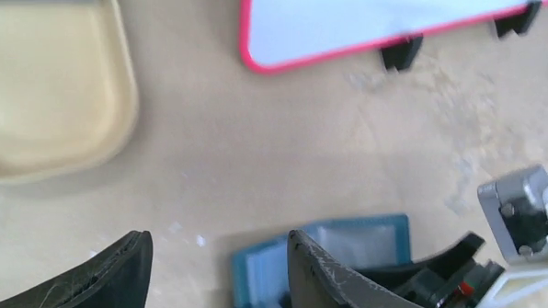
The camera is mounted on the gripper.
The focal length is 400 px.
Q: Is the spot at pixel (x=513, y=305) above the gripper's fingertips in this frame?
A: no
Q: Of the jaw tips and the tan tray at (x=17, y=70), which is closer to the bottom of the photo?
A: the jaw tips
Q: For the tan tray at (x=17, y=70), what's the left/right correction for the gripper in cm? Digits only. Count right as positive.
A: -11.8
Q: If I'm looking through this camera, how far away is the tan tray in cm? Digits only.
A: 22.2
